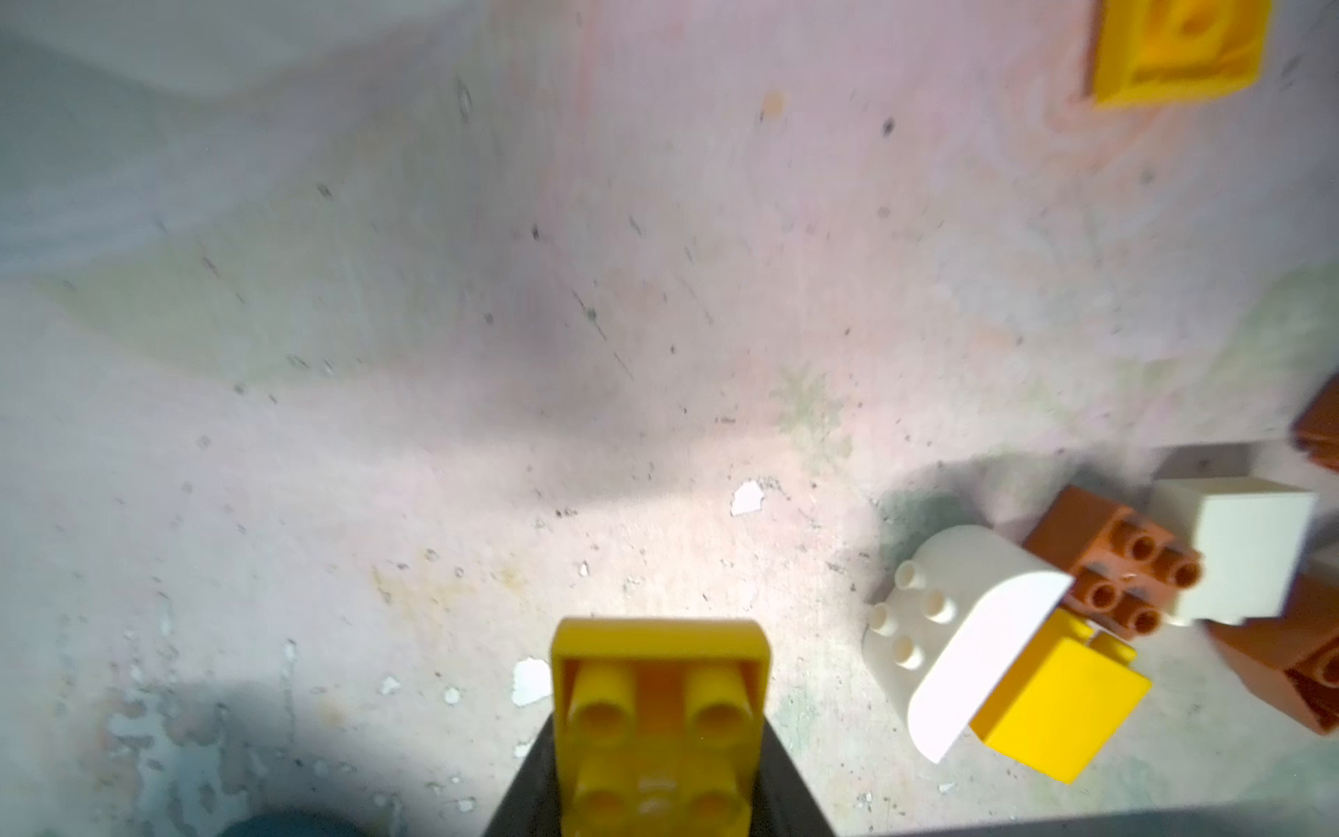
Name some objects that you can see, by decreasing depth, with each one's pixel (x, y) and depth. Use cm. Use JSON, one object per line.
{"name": "brown toy brick", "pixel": [1126, 568], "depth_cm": 14.0}
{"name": "white curved toy brick", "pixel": [957, 614], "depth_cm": 13.3}

